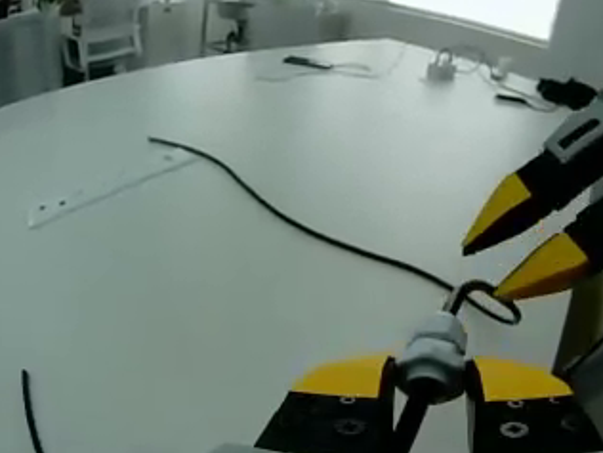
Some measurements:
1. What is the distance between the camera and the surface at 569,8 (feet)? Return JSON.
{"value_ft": 5.5}
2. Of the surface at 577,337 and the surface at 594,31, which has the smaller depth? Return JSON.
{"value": "surface at 577,337"}
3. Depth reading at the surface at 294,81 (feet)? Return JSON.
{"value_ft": 3.6}
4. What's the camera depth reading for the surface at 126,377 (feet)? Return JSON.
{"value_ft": 1.0}
